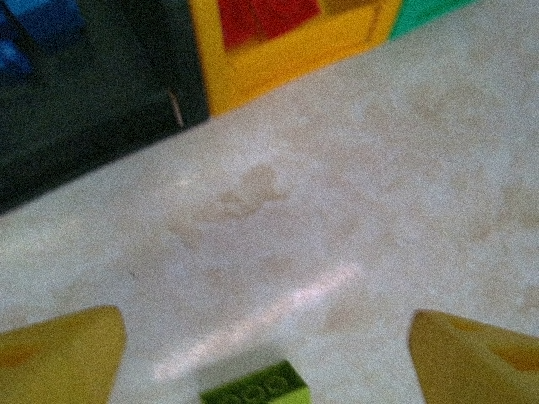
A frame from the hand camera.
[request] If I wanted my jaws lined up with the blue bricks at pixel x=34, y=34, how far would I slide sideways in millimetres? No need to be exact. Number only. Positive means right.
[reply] -98
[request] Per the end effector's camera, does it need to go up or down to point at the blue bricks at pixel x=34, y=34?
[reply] up
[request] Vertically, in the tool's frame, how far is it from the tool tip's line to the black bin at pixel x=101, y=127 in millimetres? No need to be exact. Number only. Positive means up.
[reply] 40
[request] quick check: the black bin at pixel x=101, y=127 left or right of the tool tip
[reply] left
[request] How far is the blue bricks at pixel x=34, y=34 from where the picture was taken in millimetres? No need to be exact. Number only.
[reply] 138
